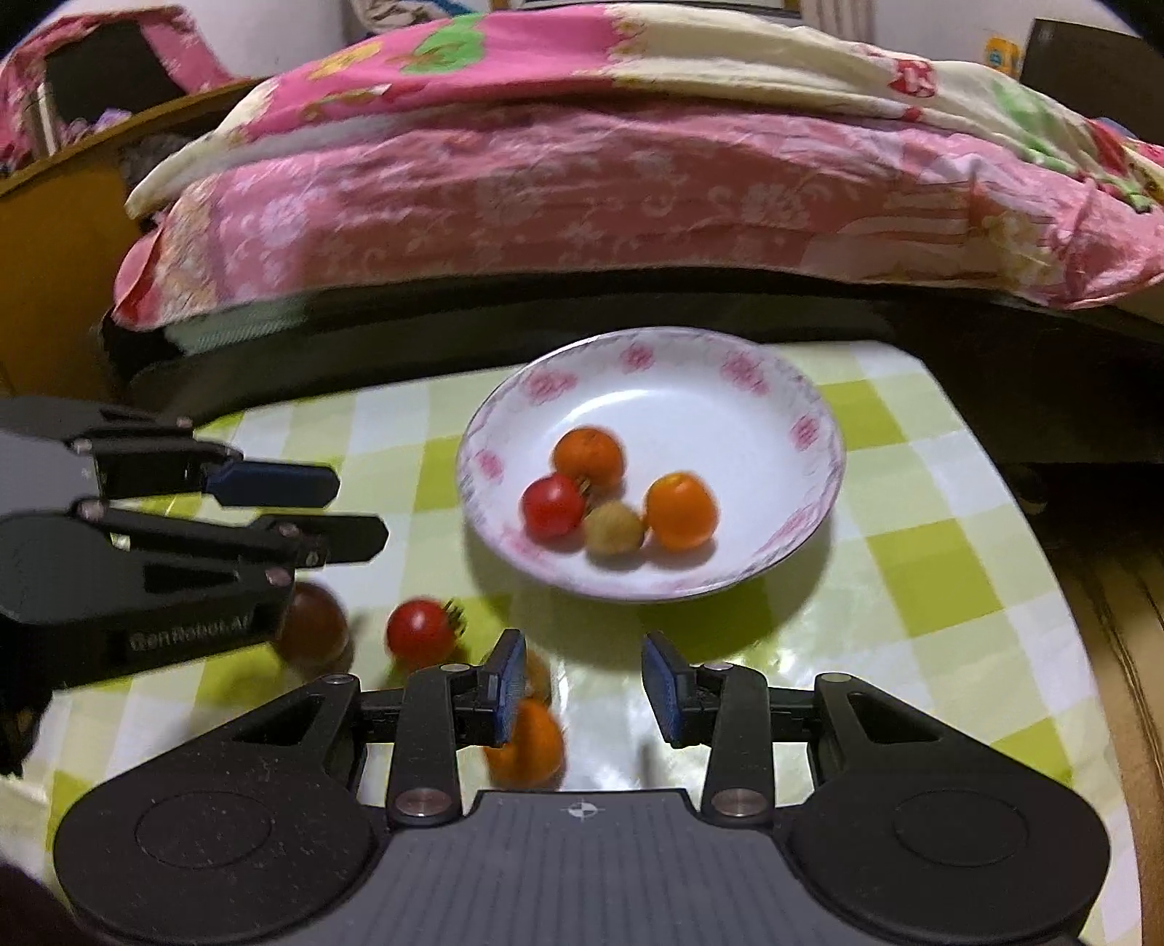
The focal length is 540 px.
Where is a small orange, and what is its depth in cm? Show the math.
Location: (588, 455)
Opposite edges: (558, 442), (624, 469)
Size in pixels = √((624 − 558)² + (469 − 442)²) = 71 px
Actual size ≈ 3.4 cm
Distance from the camera = focal length × actual size ÷ size in pixels = 540 × 3.4 ÷ 71 = 25.9 cm
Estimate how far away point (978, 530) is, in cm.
22.2
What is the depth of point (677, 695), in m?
0.104
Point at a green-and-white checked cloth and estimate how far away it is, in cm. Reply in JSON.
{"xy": [923, 589], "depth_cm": 21.0}
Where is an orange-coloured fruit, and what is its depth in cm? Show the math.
Location: (681, 517)
Opposite edges: (662, 477), (699, 545)
Size in pixels = √((699 − 662)² + (545 − 477)²) = 77 px
Actual size ≈ 3.3 cm
Distance from the camera = focal length × actual size ÷ size in pixels = 540 × 3.3 ÷ 77 = 23.1 cm
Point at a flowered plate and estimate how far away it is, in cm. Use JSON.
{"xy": [713, 405], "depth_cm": 29.6}
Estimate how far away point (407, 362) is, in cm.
35.9
